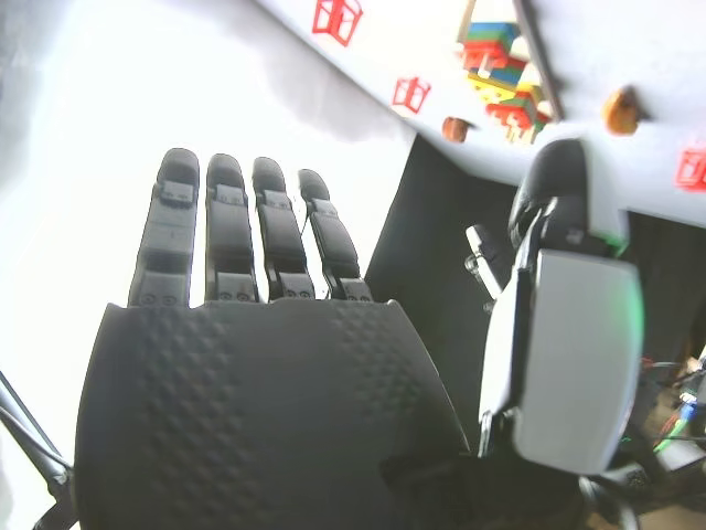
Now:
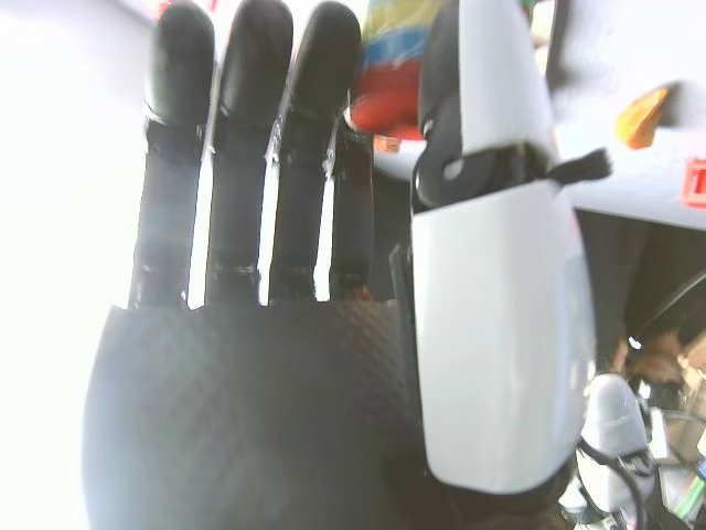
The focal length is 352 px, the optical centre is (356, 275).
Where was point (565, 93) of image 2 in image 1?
[566, 94]
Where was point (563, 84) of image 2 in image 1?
[562, 87]
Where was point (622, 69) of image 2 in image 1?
[591, 76]
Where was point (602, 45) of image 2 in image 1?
[572, 61]
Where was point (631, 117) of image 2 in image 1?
[606, 109]
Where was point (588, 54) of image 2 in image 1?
[567, 66]
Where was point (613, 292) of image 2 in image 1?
[677, 316]
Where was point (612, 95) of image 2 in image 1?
[596, 95]
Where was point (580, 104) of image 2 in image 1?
[580, 103]
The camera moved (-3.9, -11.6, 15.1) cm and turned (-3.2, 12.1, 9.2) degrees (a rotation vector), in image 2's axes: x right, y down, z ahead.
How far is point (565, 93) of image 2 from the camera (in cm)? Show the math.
In image 1: (566, 94)
Lens distortion: too large to triangulate
Estimated depth ≈ 24.8 cm
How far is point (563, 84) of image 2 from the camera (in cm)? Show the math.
In image 1: (562, 87)
Lens distortion: too large to triangulate
Estimated depth ≈ 23.6 cm
